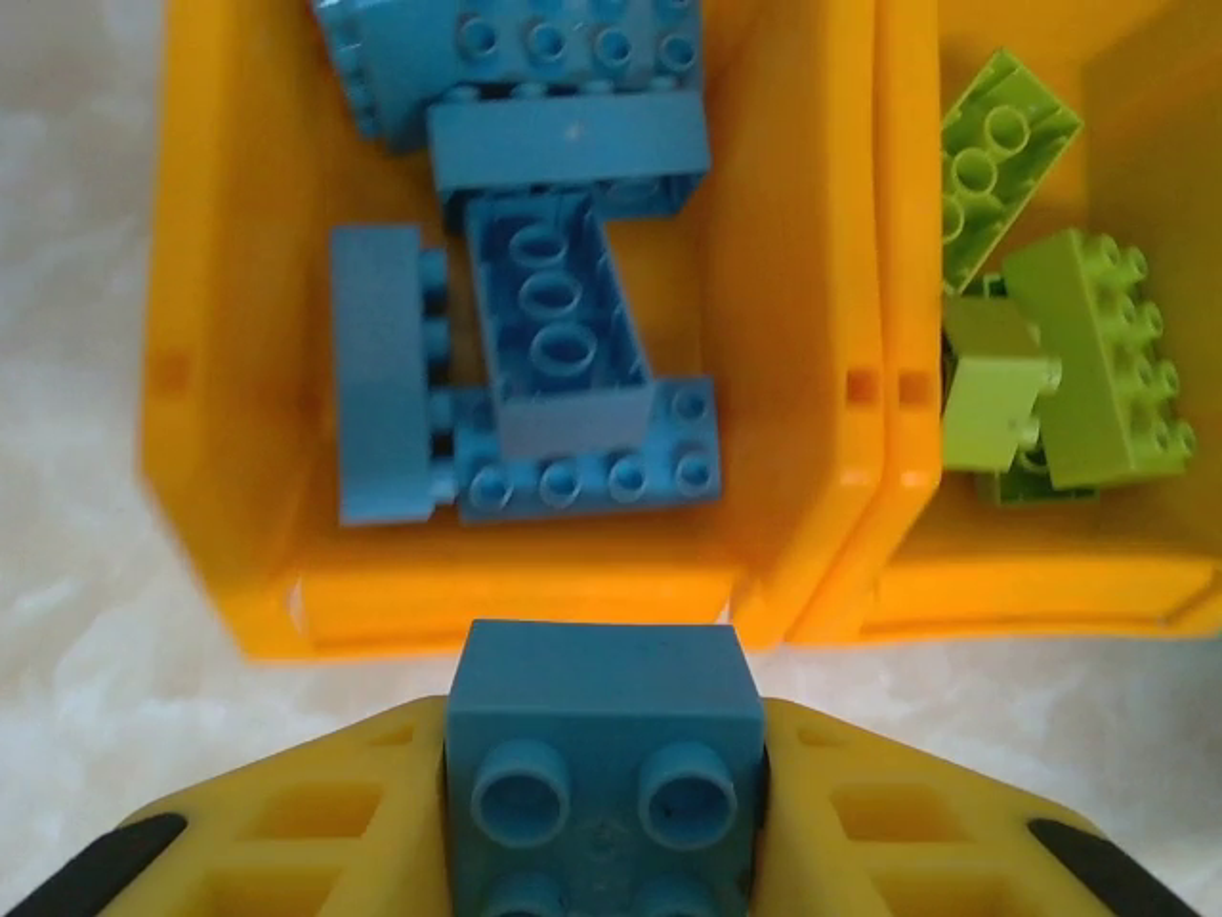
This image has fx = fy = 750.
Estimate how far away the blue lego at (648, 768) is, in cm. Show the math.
Actual span ≈ 3.3 cm
Edge pixels: (445, 768), (766, 768)
Span in pixels = 766 − 445 = 321 px
Distance from the camera = focal length × actual span ÷ span in pixels = 750 × 3.3 ÷ 321 = 7.7 cm
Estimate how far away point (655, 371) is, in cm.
20.3
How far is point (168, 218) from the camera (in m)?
0.12
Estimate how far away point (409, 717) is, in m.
0.08
